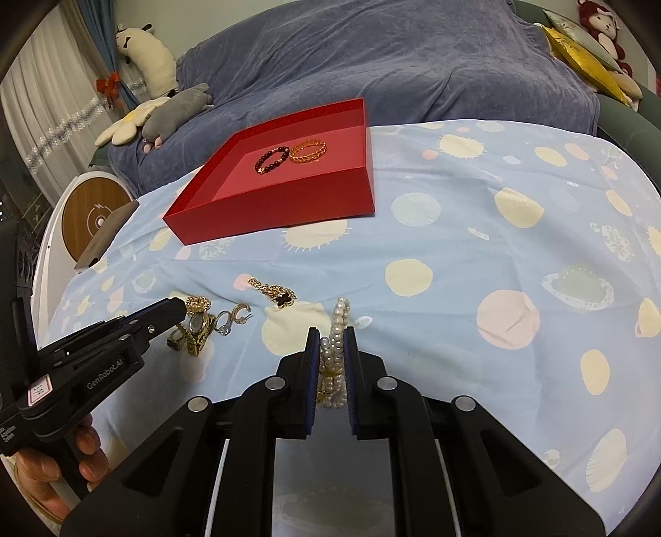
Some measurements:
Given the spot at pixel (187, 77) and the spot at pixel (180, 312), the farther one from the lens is the spot at pixel (187, 77).
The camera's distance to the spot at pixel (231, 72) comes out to 40.6 inches.
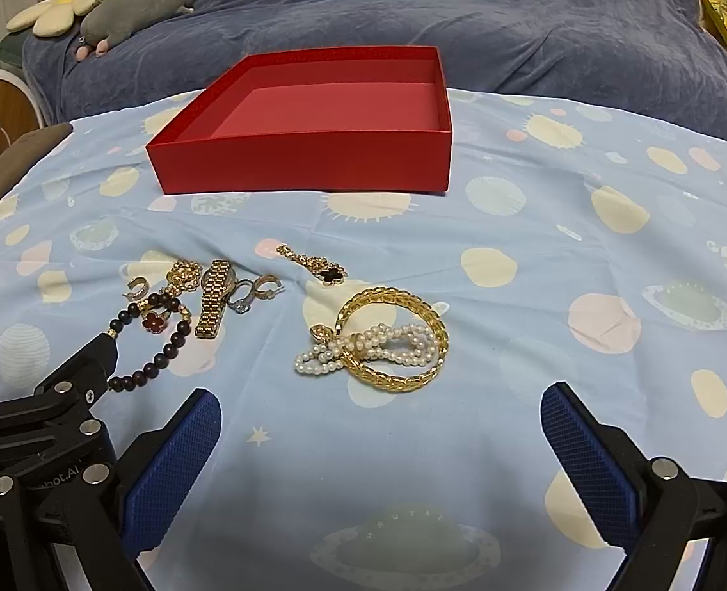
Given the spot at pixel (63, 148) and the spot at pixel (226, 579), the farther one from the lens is the spot at pixel (63, 148).
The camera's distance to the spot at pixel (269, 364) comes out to 7.7 inches.
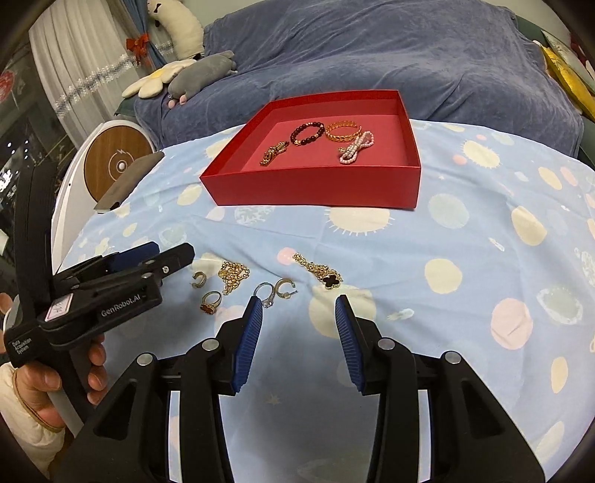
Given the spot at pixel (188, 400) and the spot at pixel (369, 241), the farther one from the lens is the spot at pixel (369, 241).
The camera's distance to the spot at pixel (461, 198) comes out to 7.8 inches.
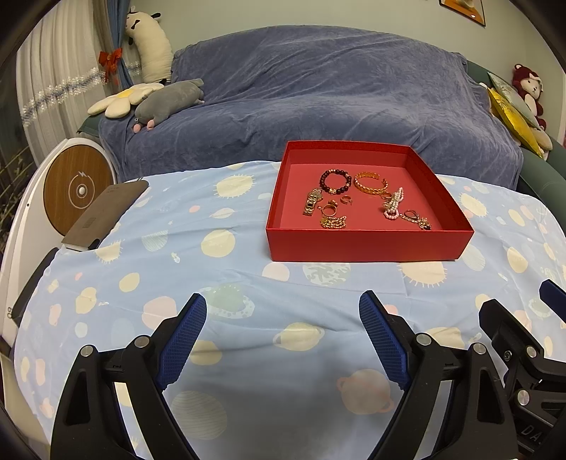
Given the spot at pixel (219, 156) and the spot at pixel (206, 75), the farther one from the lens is the spot at pixel (206, 75).
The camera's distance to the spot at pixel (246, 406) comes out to 5.4 inches.
